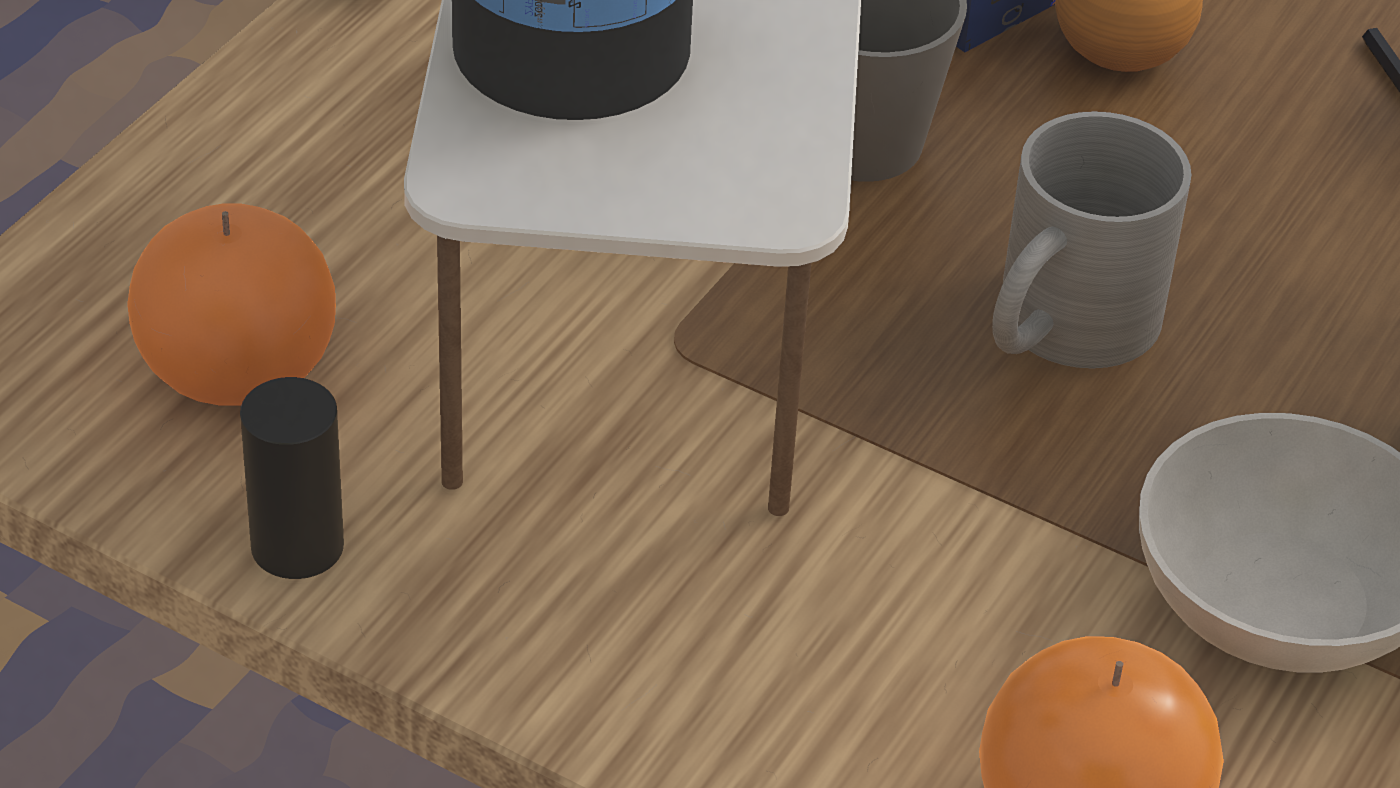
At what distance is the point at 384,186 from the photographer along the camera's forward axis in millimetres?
1349

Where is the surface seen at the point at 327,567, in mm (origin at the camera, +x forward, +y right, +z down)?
(1189, -139, 65)

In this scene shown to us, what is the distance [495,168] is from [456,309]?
6.0 centimetres

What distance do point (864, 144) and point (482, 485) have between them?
238 mm

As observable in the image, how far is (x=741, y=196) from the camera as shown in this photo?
112.2 cm

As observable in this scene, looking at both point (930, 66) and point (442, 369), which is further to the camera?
point (930, 66)

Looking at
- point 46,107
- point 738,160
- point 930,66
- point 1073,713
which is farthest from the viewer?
point 46,107

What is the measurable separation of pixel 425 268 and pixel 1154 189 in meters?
0.299

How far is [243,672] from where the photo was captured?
2216 millimetres

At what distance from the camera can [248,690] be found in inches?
86.80

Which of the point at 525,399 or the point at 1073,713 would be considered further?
the point at 525,399

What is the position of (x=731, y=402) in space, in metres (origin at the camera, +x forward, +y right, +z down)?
(1.264, 0.012, 0.003)

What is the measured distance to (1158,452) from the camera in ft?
4.109

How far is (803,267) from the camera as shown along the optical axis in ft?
3.707

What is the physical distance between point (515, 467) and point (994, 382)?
197 millimetres

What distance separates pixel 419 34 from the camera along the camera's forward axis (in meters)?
1.424

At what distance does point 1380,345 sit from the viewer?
4.273 ft

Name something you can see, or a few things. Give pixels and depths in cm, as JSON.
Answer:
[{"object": "bowl", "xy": [1279, 539], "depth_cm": 121.5}, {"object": "cylinder", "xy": [292, 477], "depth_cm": 114.9}]
